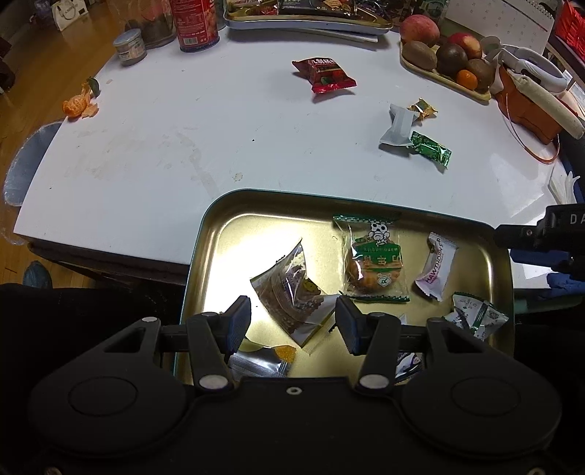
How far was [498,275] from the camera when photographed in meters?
0.231

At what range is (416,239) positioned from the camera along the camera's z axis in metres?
0.254

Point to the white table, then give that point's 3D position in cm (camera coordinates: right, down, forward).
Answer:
[165,154], at (-15.5, -10.0, 28.7)

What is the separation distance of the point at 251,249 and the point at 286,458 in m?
0.214

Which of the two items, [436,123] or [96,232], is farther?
[436,123]

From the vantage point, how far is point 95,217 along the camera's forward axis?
256mm

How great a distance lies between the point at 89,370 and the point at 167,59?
19.68 inches

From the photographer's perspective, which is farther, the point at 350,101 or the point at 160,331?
the point at 350,101

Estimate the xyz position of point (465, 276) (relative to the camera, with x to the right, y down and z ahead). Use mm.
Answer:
(177, 40, 243)

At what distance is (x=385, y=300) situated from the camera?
230 mm

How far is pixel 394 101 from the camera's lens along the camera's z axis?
1.103ft

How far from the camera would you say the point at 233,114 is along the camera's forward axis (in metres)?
0.311

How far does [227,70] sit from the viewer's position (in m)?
0.347

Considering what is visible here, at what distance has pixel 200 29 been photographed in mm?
330

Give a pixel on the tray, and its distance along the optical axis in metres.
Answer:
[219, 234], 0.249 metres

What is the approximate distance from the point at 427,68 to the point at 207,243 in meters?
0.430

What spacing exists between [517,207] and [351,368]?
12.37 inches

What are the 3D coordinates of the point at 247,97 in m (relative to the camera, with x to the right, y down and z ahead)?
(-0.063, -0.187, 0.324)

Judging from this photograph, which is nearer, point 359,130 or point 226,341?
point 226,341
